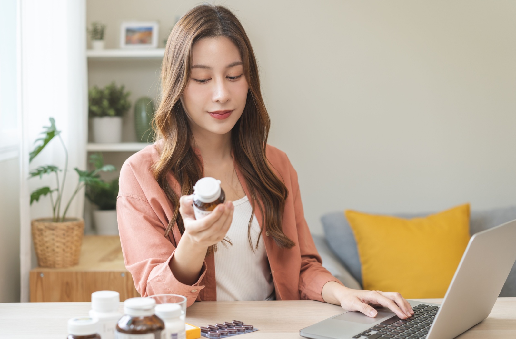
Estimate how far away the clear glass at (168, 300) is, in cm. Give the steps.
Opposite edges: (148, 297), (185, 319)
Actual size ≈ 6.4 cm
Apparent size = √((185 − 148)² + (319 − 297)²) = 43 px
Focal length ≈ 490 px
Distance from the camera = focal length × actual size / apparent size = 490 × 6.4 / 43 = 72.9 cm
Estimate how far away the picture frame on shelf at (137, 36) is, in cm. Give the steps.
Opposite edges: (120, 34), (158, 34)
Actual size ≈ 20.0 cm
Apparent size = 158 − 120 = 38 px
Distance from the camera = focal length × actual size / apparent size = 490 × 20.0 / 38 = 257.9 cm
